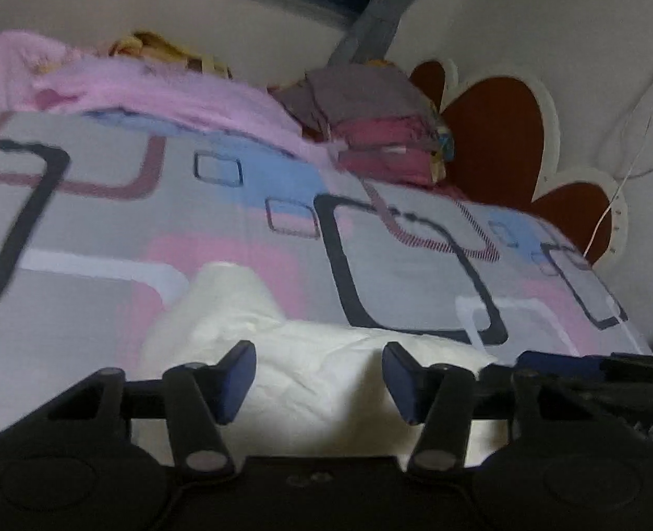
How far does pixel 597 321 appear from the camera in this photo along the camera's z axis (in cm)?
64.5

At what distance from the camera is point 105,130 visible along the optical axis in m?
0.428

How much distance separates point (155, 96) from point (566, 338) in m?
0.796

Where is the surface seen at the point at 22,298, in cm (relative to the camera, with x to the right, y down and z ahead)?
(-23.2, 2.7, 22.8)

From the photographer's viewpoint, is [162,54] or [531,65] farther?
[531,65]

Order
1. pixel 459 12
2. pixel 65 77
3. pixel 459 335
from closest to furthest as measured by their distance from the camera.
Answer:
1. pixel 459 335
2. pixel 65 77
3. pixel 459 12

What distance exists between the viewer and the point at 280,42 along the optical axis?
1.585 m

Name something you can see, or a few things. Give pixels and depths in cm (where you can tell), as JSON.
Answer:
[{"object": "white cable", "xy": [644, 133]}, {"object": "red headboard", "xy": [493, 138], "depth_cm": 139.2}, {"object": "white garment", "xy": [232, 305]}, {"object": "patterned bed sheet", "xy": [70, 216], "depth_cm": 30.7}]

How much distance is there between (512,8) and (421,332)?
5.669 feet

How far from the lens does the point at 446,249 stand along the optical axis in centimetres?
56.6

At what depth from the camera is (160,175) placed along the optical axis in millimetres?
413

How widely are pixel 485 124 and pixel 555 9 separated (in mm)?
641

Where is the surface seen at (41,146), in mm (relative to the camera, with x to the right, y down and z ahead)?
(-335, -137, 349)

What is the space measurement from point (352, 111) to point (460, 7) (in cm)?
100.1

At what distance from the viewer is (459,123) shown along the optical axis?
1.545 meters

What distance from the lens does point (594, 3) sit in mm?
971

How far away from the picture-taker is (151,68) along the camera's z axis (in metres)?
0.642
